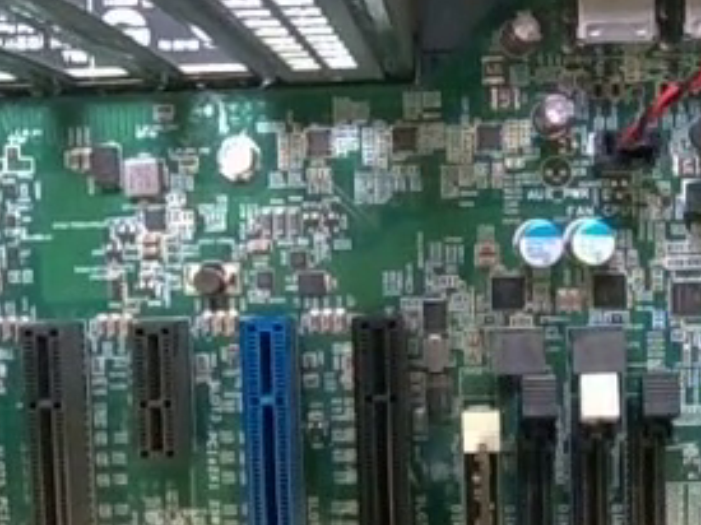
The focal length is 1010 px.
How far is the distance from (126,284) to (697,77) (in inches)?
4.36

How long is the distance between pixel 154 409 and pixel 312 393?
1.15 inches

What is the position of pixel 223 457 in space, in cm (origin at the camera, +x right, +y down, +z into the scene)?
(-2.4, 3.8, 19.4)

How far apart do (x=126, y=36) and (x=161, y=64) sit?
22 millimetres

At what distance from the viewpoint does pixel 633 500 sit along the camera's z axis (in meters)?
0.181

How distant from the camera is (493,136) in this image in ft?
0.609

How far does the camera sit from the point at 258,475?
0.604 ft

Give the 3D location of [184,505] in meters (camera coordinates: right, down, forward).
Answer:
(-0.032, 0.047, 0.195)

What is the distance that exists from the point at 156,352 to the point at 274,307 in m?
0.023

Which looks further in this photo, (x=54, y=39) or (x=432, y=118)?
(x=432, y=118)

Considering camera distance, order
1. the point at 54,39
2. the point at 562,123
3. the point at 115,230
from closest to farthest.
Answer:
the point at 54,39 < the point at 562,123 < the point at 115,230

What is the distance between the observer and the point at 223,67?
0.591 ft

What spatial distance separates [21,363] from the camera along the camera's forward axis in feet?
0.647

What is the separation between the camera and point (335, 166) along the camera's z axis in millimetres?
190

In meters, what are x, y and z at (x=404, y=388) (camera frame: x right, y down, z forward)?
(0.010, 0.023, 0.183)

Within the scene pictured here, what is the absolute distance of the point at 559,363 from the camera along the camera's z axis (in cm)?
18.6

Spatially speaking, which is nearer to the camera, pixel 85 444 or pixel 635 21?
pixel 635 21

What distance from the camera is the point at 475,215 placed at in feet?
0.614

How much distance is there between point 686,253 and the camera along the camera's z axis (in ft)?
0.600

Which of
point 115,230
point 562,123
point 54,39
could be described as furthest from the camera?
point 115,230

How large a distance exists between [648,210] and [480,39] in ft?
0.146

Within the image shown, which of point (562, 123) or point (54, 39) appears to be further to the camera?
point (562, 123)

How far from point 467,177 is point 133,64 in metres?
0.063
